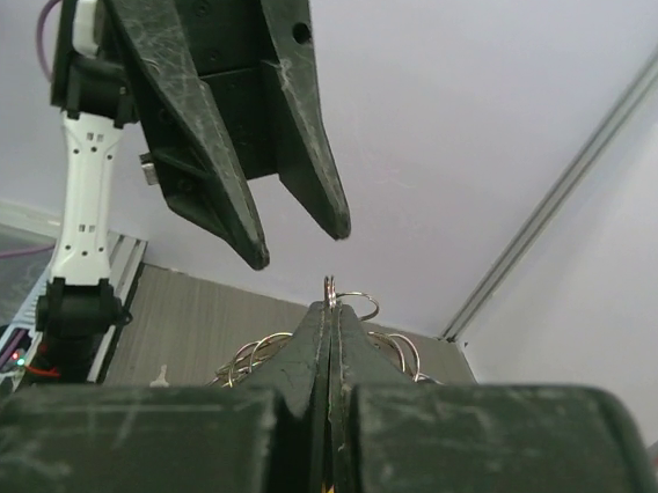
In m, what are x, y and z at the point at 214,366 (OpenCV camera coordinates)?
(-0.179, 0.188, 0.710)

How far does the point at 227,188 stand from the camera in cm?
15.7

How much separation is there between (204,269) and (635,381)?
2.531 feet

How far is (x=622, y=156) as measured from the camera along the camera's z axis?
0.809 m

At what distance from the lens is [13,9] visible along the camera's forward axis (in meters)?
0.650

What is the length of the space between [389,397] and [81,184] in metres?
0.560

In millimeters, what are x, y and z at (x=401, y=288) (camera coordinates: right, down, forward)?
(162, 95, 1013)

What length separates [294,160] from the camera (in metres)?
0.185

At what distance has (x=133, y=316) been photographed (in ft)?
2.384

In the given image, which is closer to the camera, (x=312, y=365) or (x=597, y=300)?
(x=312, y=365)

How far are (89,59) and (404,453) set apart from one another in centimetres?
56.1

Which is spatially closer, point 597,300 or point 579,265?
point 597,300

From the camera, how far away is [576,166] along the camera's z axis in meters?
0.878

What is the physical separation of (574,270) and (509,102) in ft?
1.091

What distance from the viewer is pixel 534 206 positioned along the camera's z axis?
0.934 metres

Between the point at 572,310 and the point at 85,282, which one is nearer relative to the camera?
the point at 85,282

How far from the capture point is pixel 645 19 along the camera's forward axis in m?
0.758

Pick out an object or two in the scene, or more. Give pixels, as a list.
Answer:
- thin wire keyring (331, 286)
